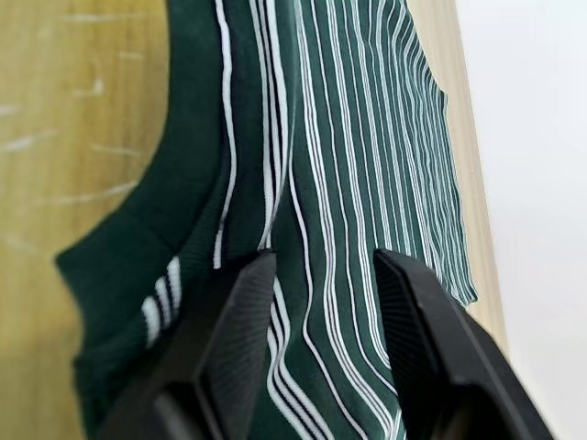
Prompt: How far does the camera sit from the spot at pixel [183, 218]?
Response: 0.082 m.

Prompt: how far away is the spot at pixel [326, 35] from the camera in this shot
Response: 0.164 m.

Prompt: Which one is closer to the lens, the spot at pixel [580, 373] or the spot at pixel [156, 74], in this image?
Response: The spot at pixel [156, 74].

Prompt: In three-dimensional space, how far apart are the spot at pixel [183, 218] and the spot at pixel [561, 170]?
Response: 0.694 m.

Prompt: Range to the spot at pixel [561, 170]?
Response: 0.513 m.

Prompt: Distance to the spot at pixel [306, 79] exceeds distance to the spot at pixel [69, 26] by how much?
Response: 0.066 m.

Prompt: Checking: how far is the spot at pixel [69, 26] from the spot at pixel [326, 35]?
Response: 0.135 m.

